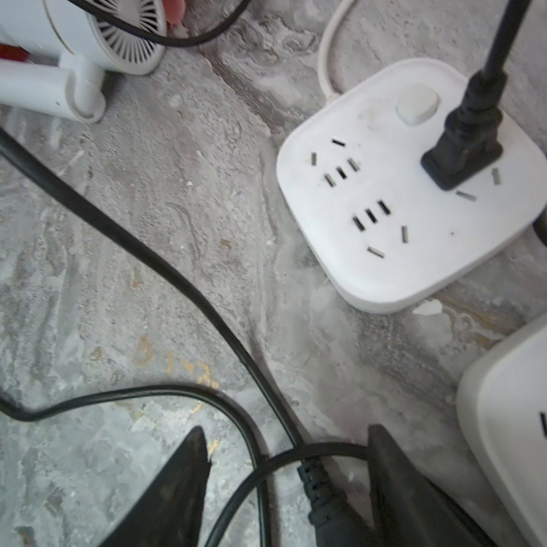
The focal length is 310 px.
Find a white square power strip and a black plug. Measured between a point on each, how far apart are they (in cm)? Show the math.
White square power strip: at (396, 236), depth ≈ 12.7 cm
Black plug: at (342, 528), depth ≈ 5.9 cm
Offset in the image plane ≈ 6.9 cm
Depth offset = 12.7 - 5.9 = 6.8 cm
Distance = √(offset in the image plane² + depth offset²) = √(6.9² + 6.8²) = 9.7 cm
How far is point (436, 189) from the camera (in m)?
0.127
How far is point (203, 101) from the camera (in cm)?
21.9
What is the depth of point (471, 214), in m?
0.121
